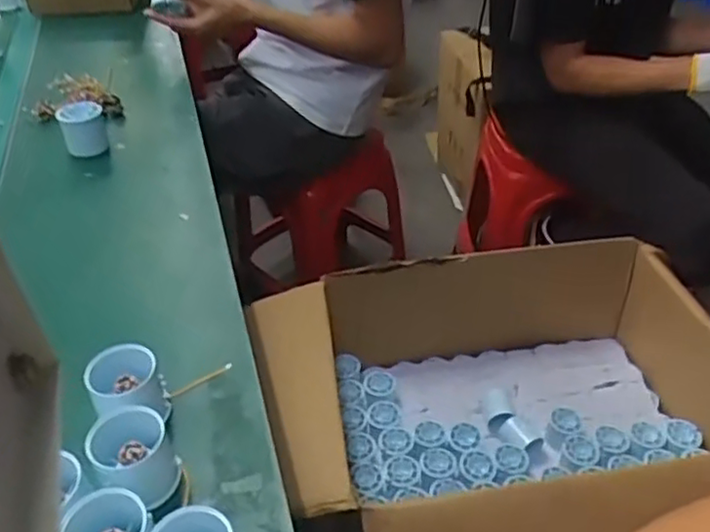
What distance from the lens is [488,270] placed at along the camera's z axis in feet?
3.962

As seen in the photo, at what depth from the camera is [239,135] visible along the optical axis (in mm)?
1329

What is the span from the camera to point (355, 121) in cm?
138.6

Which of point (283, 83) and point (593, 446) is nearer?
point (593, 446)

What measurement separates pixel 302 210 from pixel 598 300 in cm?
65.6

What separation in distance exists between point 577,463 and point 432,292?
0.383 metres

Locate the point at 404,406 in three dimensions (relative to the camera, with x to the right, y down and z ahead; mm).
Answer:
(88, 251, 1171)

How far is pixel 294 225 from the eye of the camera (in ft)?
5.012

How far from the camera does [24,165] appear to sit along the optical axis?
2.793ft

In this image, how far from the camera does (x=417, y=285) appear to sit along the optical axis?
1.204 meters

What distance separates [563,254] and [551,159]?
0.280 m

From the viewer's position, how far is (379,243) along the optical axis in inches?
80.34

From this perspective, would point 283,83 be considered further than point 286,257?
No

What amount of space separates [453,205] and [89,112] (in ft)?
5.461

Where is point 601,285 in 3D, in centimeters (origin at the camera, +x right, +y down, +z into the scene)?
(47.9, 3.9, 127.9)

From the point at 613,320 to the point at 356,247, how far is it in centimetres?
97.1

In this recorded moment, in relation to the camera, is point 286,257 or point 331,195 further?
point 286,257

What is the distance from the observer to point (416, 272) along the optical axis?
1.164m

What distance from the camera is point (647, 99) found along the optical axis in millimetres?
1215

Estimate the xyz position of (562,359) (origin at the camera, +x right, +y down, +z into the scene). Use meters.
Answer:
(0.408, 0.183, 1.294)

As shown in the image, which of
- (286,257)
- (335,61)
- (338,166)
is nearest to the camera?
(335,61)

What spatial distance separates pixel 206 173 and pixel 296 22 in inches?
18.98

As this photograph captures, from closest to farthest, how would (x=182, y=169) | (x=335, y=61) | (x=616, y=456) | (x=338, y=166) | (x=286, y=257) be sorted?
(x=182, y=169), (x=616, y=456), (x=335, y=61), (x=338, y=166), (x=286, y=257)
